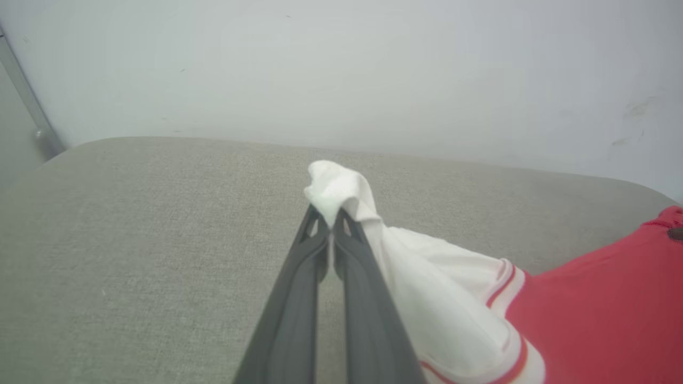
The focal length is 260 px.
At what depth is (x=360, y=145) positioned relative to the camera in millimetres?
627

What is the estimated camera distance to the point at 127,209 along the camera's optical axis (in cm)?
26.2

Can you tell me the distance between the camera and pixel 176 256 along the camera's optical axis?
0.226 meters

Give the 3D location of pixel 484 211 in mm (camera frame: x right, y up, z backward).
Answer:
(185, -36, -330)

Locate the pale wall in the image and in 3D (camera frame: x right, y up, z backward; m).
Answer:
(341,64), at (0.005, 0.238, -0.519)

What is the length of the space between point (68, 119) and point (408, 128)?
81.2 cm

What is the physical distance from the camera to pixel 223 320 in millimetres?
190

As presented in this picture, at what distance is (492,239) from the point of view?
11.39 inches

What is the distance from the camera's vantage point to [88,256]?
0.214 metres

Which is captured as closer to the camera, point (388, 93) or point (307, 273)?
point (307, 273)

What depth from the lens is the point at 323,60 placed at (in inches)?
20.25

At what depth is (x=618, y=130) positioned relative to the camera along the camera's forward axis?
2.040 ft

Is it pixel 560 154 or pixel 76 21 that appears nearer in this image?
pixel 76 21

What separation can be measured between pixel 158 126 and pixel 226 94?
19.7 cm

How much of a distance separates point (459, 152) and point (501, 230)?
1.259 ft

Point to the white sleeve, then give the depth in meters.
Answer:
[341, 187], 0.089 meters

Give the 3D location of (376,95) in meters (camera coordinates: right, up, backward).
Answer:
(0.081, 0.188, -0.558)

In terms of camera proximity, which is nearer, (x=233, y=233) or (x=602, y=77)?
(x=233, y=233)

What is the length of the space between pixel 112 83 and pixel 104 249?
1.659ft
